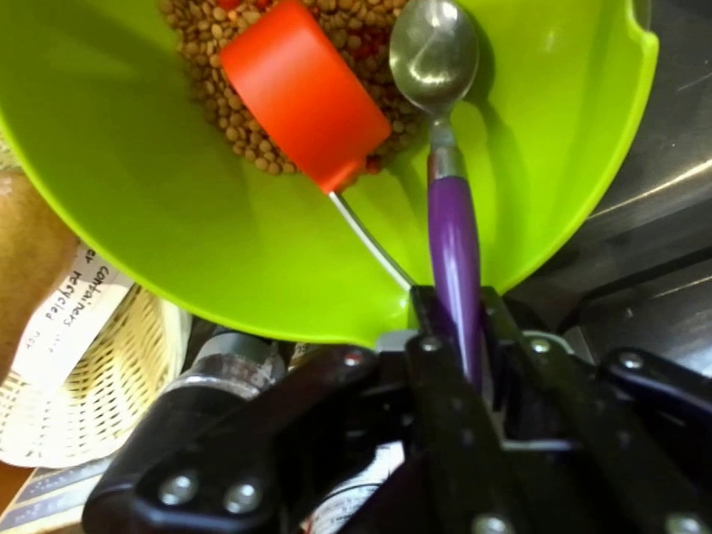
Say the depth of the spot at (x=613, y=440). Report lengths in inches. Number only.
3.5
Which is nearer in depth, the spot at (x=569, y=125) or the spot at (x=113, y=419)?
spot at (x=569, y=125)
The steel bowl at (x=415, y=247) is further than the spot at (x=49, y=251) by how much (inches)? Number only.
not in frame
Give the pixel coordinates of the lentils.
(x=239, y=126)
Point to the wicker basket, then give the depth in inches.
(x=105, y=385), 12.5 inches
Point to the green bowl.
(x=181, y=244)
